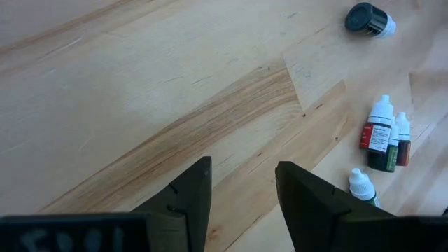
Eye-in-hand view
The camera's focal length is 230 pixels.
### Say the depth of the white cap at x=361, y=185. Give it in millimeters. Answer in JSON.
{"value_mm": 178}

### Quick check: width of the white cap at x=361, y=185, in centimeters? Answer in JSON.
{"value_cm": 1.7}

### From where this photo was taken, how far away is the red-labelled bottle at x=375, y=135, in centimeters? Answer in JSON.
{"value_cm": 18.0}

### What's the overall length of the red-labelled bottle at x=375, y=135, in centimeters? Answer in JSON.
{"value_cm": 4.8}

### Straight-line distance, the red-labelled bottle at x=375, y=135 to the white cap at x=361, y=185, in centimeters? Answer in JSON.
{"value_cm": 4.2}

